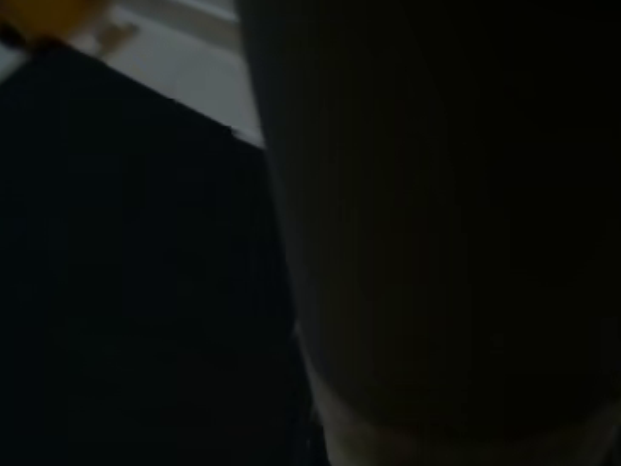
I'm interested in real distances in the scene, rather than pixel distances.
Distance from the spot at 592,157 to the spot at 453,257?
11 millimeters.
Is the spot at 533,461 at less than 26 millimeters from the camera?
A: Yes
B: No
B: No
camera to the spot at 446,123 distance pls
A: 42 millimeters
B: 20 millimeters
A: 42 millimeters
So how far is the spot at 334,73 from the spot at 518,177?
13 millimeters.
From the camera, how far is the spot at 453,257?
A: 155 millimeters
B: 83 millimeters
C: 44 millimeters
C: 44 millimeters
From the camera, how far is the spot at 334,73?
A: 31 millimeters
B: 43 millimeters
B: 43 millimeters
